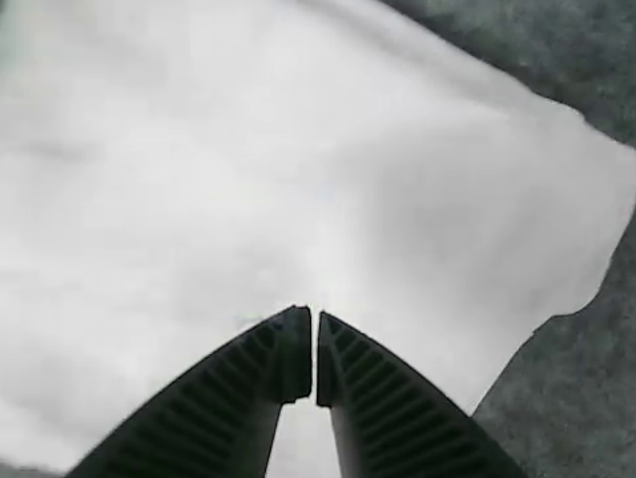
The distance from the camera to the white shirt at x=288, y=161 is 7.0in.
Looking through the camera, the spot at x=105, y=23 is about 6.6in away.
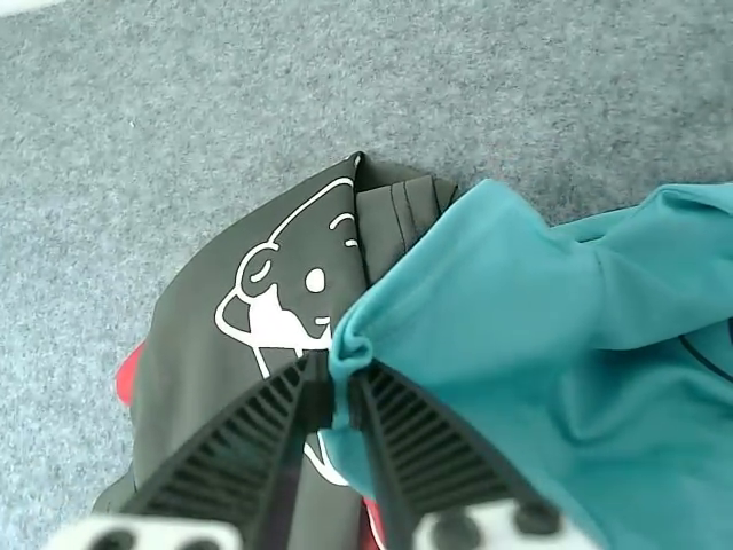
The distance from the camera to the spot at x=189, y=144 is 13.2in.
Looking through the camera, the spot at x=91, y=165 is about 14.2in away.
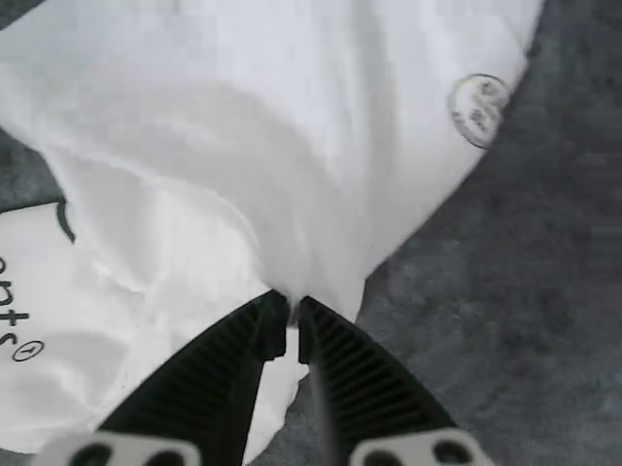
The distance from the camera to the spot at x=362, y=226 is 6.8in.
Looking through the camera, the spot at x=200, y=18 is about 5.9in away.
